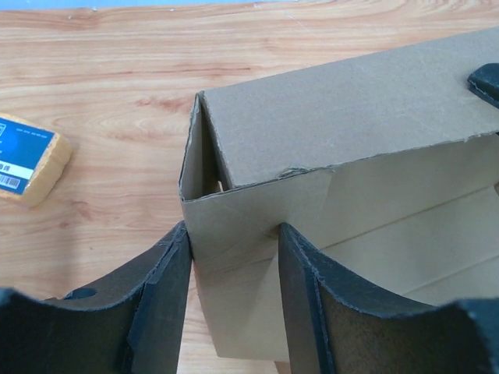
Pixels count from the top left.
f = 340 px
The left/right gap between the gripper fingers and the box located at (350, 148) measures 1.7 in to the right.
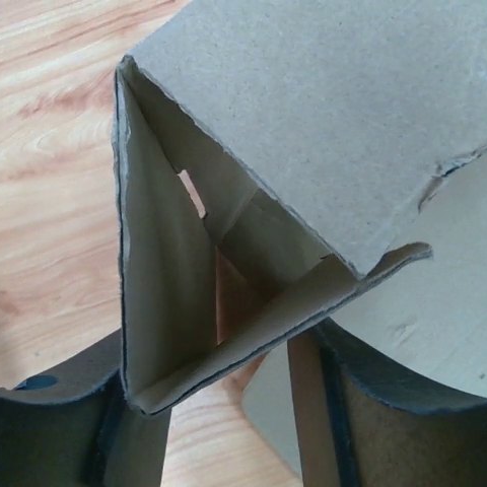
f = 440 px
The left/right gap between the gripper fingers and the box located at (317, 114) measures 0.6 in to the right.
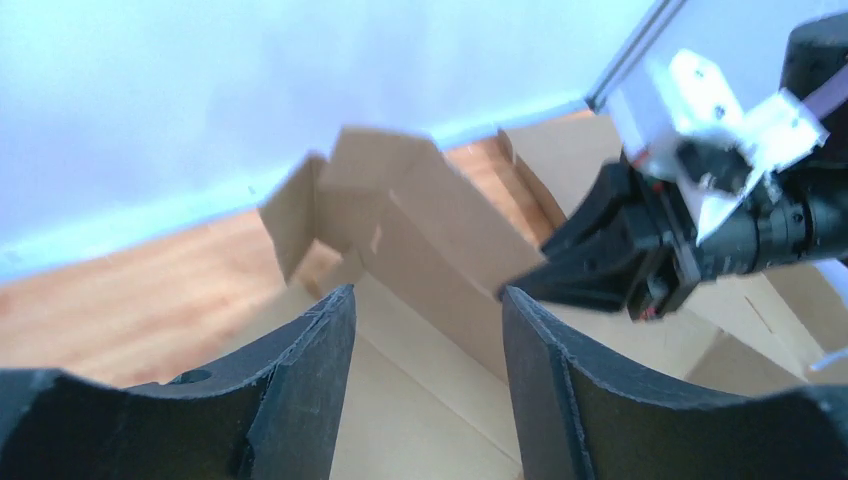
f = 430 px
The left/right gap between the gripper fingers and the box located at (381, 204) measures 1.4 in to the left.
